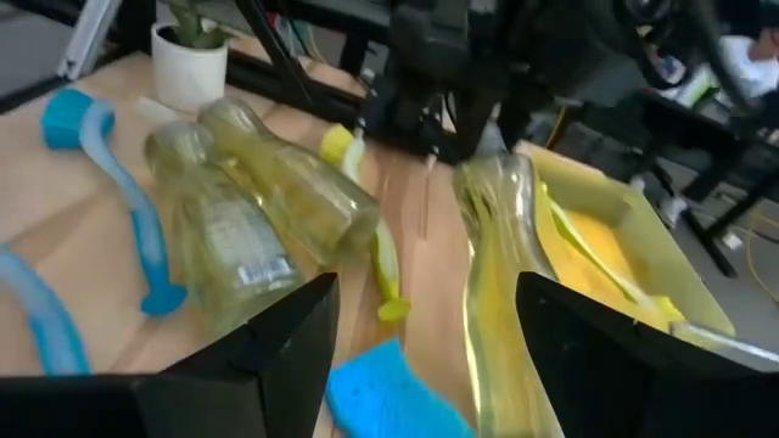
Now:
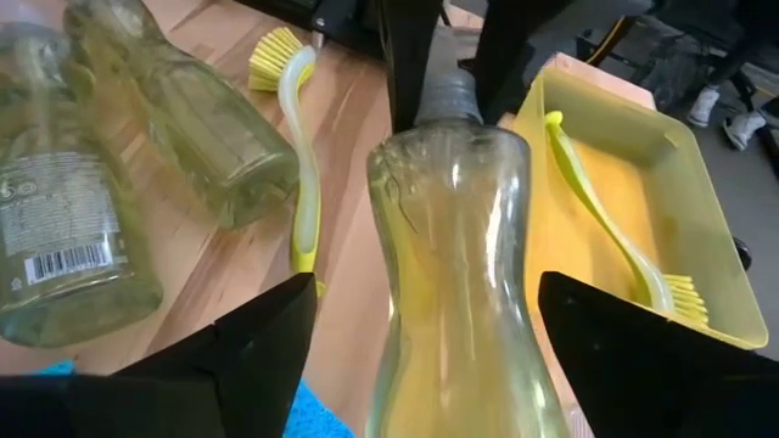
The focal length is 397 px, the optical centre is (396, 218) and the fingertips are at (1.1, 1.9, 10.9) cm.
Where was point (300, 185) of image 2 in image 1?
[377, 233]
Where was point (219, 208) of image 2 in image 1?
[329, 247]
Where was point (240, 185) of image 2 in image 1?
[349, 228]
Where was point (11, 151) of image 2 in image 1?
[203, 201]
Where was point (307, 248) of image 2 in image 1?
[393, 277]
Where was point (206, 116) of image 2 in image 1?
[316, 182]
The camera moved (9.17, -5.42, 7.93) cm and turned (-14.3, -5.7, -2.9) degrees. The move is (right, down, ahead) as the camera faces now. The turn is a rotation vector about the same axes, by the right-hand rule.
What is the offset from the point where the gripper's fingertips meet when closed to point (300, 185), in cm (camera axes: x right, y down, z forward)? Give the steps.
Same point in image 1: (377, 233)
Lens distortion: small
Corrected for the turn = (377, 233) rotated by (14.3, 5.7, 2.9) degrees = (419, 133)
Parallax in x = 419 - 300 = 119 px
Pixels from centre = 419 - 396 = 23 px
Depth = (focal length * move right - pixels from centre * move ahead) / parallax = (397 * 9.17 - 23 * 7.93) / 119 = (3640.49 - 182.39) / 119 = 3458.1 / 119 = 29.1 cm
Right of the camera = (x - centre x) * depth / focal length = (300 - 396) * 29.1 / 397 = -7.0 cm
Down from the camera = (y - centre y) * depth / focal length = (185 - 218) * 29.1 / 397 = -2.4 cm
From the fingertips = (right, down, depth) - fingertips = (-7.0, -2.4, 29.1) - (1.1, 1.9, 10.9) = (-8.1, -4.3, 18.2) cm
Would the fingertips close on that exact spot? no
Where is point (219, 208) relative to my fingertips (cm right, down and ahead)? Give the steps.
Same point in image 1: (329, 247)
Lens distortion: small
Corrected for the turn = (329, 247) rotated by (14.3, 5.7, 2.9) degrees = (370, 145)
Parallax in x = 370 - 219 = 151 px
Pixels from centre = 370 - 396 = -26 px
Depth = (focal length * move right - pixels from centre * move ahead) / parallax = (397 * 9.17 - (-26) * 7.93) / 151 = (3640.49 - (-206.18)) / 151 = 3846.67 / 151 = 25.5 cm
Right of the camera = (x - centre x) * depth / focal length = (219 - 396) * 25.5 / 397 = -11.4 cm
Down from the camera = (y - centre y) * depth / focal length = (208 - 218) * 25.5 / 397 = -0.6 cm
From the fingertips = (right, down, depth) - fingertips = (-11.4, -0.6, 25.5) - (1.1, 1.9, 10.9) = (-12.5, -2.5, 14.6) cm
Would the fingertips close on that exact spot? no
